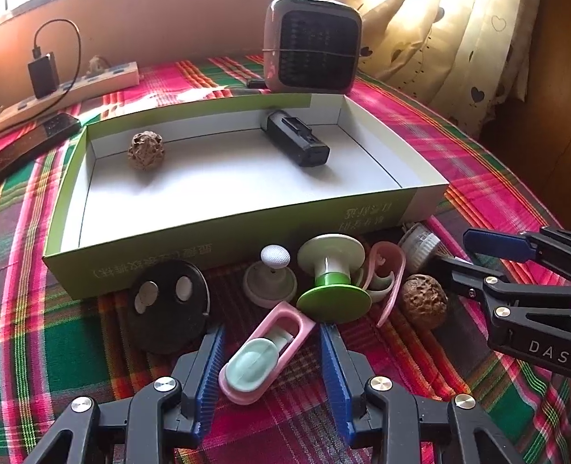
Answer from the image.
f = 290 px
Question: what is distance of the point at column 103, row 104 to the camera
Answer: about 11.4 inches

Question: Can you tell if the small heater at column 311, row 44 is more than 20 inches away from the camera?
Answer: no

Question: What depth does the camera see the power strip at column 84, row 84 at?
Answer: about 11.8 inches

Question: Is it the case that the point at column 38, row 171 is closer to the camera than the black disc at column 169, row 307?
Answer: no

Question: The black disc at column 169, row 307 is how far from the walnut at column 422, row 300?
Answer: about 4.6 inches

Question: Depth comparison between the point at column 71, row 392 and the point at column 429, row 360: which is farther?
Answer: the point at column 429, row 360

